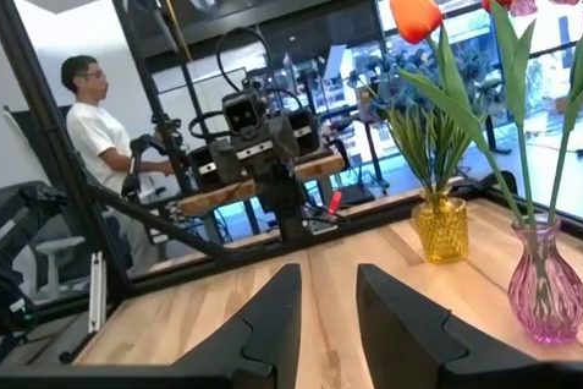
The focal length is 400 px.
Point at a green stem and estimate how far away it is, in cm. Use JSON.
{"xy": [566, 133], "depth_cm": 30.2}
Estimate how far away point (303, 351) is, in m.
0.442
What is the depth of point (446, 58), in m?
0.331
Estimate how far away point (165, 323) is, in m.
0.624
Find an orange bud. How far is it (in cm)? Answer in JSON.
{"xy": [425, 18], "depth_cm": 32.3}
